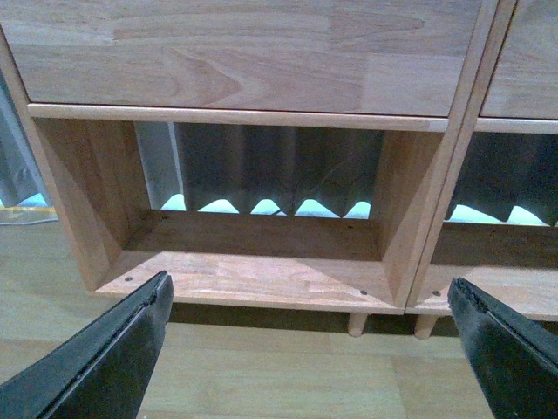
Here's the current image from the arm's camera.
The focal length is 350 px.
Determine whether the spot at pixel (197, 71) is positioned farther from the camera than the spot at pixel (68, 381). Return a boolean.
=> true
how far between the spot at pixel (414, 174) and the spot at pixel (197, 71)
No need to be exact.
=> 356 mm
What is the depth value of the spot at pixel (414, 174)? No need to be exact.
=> 549 mm
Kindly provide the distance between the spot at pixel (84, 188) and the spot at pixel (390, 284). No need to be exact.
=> 568 mm
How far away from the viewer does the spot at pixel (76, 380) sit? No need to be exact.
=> 62 mm
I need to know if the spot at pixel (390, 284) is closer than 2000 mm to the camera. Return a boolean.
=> true
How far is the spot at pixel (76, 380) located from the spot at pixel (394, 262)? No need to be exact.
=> 626 mm
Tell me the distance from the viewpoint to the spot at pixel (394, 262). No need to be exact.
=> 634 mm
